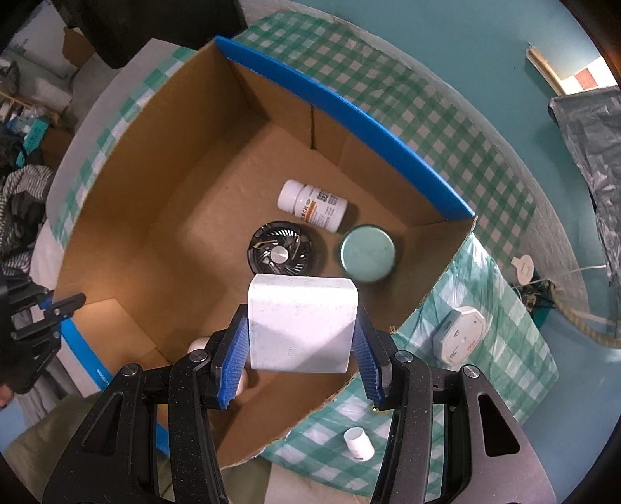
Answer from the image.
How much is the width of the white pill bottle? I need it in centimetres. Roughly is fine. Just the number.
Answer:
3
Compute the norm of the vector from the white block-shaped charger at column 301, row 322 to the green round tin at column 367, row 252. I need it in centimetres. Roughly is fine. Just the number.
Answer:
8
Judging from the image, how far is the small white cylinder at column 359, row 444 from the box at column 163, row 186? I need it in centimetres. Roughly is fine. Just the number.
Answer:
37
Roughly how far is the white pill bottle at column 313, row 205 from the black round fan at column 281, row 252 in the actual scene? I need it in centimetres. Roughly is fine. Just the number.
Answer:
5
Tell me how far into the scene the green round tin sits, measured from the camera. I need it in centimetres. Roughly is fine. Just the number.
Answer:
16
